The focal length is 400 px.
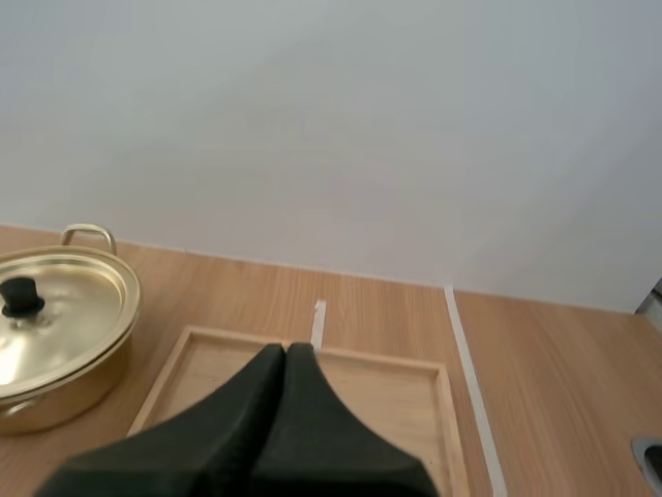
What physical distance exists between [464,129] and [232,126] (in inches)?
9.74

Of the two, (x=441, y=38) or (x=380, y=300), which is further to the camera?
(x=380, y=300)

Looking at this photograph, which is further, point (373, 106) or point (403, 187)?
point (403, 187)

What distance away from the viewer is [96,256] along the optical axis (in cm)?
38.6

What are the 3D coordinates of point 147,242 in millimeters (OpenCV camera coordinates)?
(-248, -13, 532)

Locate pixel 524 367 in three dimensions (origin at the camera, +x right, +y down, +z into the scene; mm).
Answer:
(211, 126, 438)

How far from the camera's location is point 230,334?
394mm

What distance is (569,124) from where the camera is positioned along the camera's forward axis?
0.406 m

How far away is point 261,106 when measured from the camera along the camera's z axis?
1.368 feet

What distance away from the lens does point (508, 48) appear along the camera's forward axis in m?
0.370

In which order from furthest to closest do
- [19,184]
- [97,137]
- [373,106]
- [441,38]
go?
1. [19,184]
2. [97,137]
3. [373,106]
4. [441,38]

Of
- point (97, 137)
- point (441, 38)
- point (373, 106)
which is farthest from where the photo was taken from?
point (97, 137)

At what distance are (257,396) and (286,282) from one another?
430 millimetres

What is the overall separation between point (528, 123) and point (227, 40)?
1.021 ft

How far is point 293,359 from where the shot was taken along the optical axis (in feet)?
0.346

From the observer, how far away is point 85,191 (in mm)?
493

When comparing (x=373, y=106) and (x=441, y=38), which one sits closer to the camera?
(x=441, y=38)

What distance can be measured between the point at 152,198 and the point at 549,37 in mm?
459

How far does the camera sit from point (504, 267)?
513 mm

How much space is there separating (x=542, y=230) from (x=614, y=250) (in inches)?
3.85

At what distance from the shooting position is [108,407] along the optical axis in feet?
1.122

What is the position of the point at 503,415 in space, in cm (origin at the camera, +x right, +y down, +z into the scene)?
(16.4, 15.7, 38.4)

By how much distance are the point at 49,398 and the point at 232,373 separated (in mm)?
142
